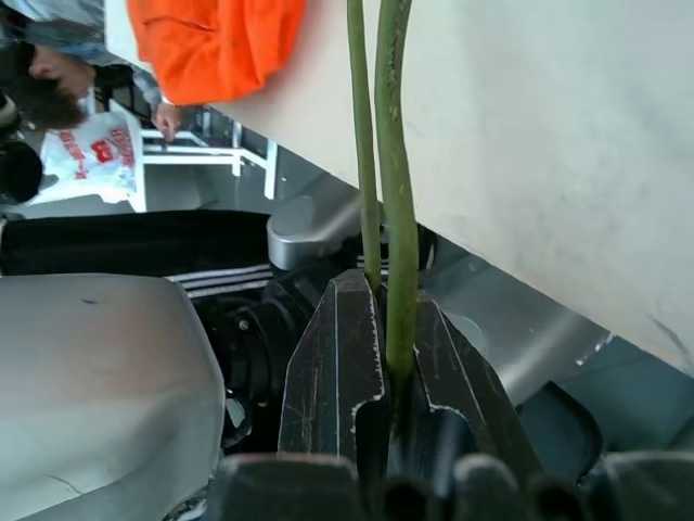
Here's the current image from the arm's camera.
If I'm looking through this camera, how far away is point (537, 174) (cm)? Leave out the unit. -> 12.2
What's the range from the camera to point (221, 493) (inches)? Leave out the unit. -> 1.7
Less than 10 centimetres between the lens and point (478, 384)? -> yes
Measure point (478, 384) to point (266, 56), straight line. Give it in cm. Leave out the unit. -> 18.9
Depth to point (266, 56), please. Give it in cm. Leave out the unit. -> 20.2
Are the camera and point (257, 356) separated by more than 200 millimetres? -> yes
